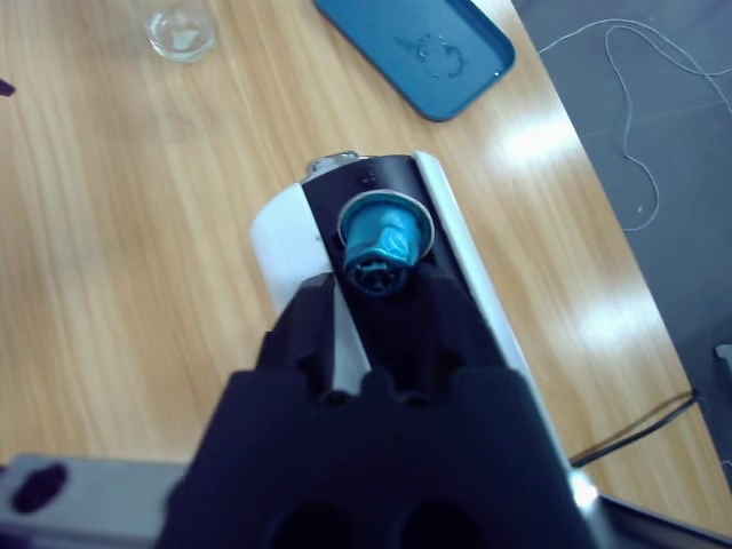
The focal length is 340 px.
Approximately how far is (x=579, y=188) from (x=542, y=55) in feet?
4.592

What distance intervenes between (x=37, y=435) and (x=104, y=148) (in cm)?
26.6

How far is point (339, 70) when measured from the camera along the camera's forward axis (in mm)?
390

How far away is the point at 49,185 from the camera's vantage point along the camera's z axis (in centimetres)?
31.1

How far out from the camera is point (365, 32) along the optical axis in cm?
40.2

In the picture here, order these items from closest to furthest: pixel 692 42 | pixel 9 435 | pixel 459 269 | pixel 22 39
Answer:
pixel 459 269, pixel 9 435, pixel 22 39, pixel 692 42

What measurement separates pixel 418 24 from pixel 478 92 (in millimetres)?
115

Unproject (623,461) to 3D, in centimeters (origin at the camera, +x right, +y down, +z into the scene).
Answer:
(27.7, 19.1, 37.3)

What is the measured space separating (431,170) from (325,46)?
34.6 cm

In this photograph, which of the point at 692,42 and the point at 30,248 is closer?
the point at 30,248

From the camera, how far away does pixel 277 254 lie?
0.140 metres

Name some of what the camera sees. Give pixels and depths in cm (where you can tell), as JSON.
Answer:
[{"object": "low glass", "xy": [181, 31]}, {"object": "teal capsule", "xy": [384, 246], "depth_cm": 10.6}]

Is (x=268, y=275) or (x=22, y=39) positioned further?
(x=22, y=39)

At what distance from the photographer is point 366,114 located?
387 millimetres

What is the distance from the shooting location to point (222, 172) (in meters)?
0.345

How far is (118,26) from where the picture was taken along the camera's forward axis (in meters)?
0.349

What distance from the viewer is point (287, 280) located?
139 mm

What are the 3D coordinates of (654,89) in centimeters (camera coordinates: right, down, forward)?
(130.1, -93.6, 154.1)
